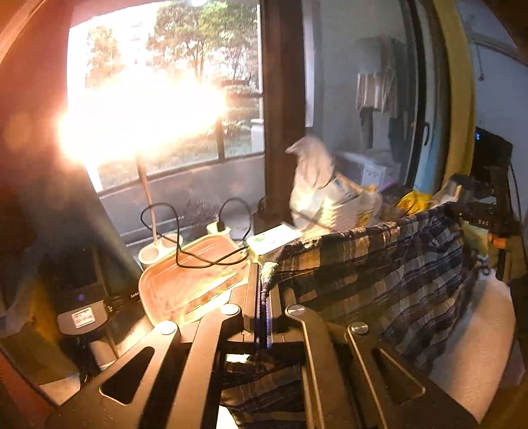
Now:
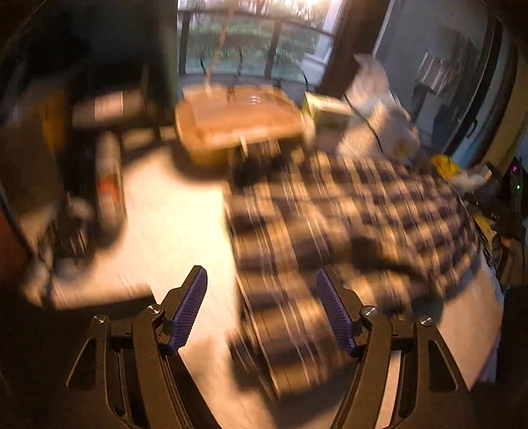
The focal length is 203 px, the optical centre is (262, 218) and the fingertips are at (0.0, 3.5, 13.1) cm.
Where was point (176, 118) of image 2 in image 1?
[141, 296]
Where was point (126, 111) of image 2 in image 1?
[99, 319]
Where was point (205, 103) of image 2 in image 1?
[159, 271]
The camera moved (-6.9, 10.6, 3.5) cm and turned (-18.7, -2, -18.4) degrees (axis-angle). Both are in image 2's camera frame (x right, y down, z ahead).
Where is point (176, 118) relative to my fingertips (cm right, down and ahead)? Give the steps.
Same point in image 1: (141, 296)
Lens distortion: too large to triangulate
Estimated depth ~ 22.2 cm
Right of the camera ~ -11.1 cm
Down from the camera ~ -12.8 cm
From the fingertips = (right, down, depth) - fingertips = (-11.1, -12.8, 22.2) - (0.0, 3.5, 13.1) = (-11.1, -16.3, 9.1) cm
Between the fingers? no
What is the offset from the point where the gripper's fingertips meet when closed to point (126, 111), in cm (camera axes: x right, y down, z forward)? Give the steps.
Same point in image 1: (99, 319)
Lens distortion: too large to triangulate
Estimated depth ~ 14.9 cm
Right of the camera ~ -13.7 cm
Down from the camera ~ -10.8 cm
From the fingertips = (right, down, depth) - fingertips = (-13.7, -10.8, 14.9) - (0.0, 3.5, 13.1) = (-13.7, -14.3, 1.8) cm
Between the fingers? no
